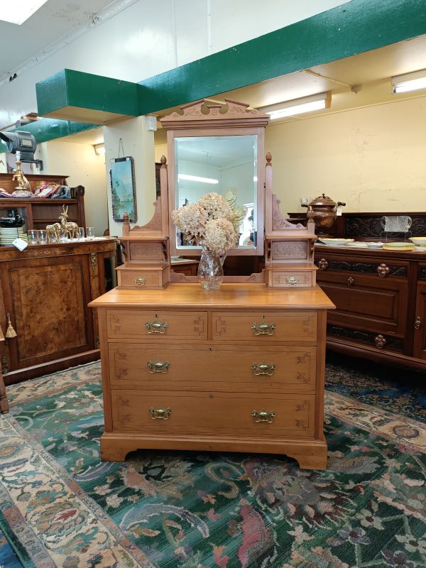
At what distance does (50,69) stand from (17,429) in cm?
637

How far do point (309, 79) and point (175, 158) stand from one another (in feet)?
5.13

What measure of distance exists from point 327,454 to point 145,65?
188 inches

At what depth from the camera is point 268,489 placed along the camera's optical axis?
2.18 metres

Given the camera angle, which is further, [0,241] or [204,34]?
[204,34]

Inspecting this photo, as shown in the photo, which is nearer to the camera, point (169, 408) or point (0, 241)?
point (169, 408)

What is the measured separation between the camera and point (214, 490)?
7.13ft

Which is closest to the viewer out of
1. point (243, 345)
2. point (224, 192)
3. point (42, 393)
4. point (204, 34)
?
point (243, 345)

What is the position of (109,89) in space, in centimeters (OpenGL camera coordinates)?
(-115, 217, -449)

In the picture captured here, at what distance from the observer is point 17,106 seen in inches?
322

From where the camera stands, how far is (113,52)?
544 cm

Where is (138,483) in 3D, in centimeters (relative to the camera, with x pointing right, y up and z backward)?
(-41, -111, -225)

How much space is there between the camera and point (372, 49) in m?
2.72

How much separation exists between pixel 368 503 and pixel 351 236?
290 cm

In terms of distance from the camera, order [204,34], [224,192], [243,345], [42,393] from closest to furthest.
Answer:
[243,345] < [224,192] < [42,393] < [204,34]

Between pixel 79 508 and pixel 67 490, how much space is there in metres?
0.17

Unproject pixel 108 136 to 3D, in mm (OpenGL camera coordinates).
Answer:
(-1341, 1899, -5207)

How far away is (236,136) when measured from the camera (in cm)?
266

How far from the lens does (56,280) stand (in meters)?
3.80

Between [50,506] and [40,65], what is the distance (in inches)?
297

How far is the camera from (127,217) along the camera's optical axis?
269cm

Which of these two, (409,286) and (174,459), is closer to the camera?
(174,459)

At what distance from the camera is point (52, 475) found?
2334 mm
